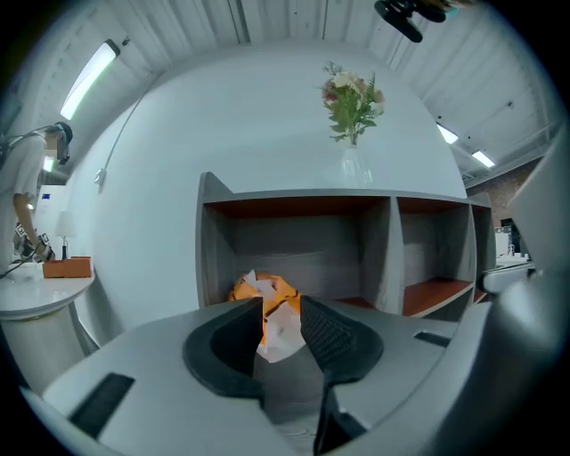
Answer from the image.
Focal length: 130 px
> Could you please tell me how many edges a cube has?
Twelve edges
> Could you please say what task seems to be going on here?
Handling a crinkly orange and white item at a shelf
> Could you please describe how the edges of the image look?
The edges are dark and curved, as in a wide fisheye view.
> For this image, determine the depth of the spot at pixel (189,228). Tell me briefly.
Somewhere near 327 millimetres.
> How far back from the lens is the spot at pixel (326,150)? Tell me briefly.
Looks like 343 millimetres.
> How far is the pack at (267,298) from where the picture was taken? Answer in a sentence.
The pack at (267,298) sits about 158 millimetres away.
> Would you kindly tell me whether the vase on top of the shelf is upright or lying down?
Upright
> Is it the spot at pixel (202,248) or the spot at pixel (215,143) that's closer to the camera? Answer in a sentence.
Pretty sure it's the spot at pixel (202,248).
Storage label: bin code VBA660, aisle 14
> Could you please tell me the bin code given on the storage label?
The bin code is VBA660.
